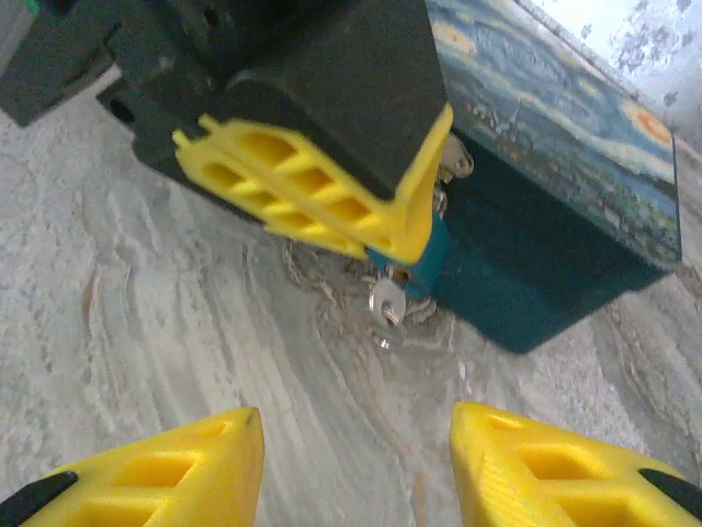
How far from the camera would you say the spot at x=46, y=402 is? About 12.4 cm
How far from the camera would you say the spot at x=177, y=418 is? About 13.4 cm
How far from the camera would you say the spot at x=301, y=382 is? About 15.5 cm
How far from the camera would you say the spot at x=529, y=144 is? About 15.3 cm
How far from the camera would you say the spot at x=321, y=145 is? About 7.4 cm
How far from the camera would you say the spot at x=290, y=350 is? About 16.0 cm
